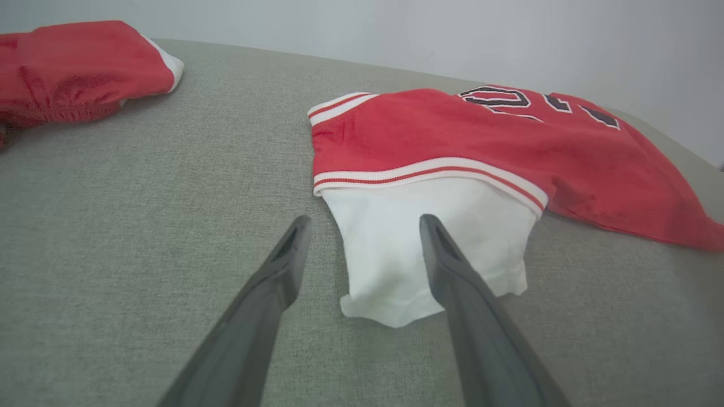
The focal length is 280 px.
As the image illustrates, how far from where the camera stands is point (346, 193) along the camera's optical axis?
0.180 metres

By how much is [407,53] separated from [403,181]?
0.541 metres

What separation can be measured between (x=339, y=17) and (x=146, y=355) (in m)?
0.623

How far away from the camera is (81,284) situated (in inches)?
5.29

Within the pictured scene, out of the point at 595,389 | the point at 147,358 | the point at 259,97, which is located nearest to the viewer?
the point at 147,358

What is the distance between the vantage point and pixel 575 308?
18.3cm

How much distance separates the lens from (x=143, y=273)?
14.5 cm

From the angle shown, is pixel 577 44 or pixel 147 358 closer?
pixel 147 358

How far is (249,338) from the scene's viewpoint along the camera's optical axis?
0.065m

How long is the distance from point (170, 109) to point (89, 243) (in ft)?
0.447

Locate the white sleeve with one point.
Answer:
[418, 249]

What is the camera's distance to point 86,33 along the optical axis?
21.2 cm

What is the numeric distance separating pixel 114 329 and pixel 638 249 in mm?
372

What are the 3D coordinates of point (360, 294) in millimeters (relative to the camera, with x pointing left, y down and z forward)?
(1, 41, 143)

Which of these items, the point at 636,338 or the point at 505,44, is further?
the point at 505,44

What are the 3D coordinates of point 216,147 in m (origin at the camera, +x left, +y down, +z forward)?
(0.112, -0.053, 0.208)

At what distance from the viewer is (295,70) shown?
33.7cm

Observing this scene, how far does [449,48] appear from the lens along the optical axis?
1.951 ft
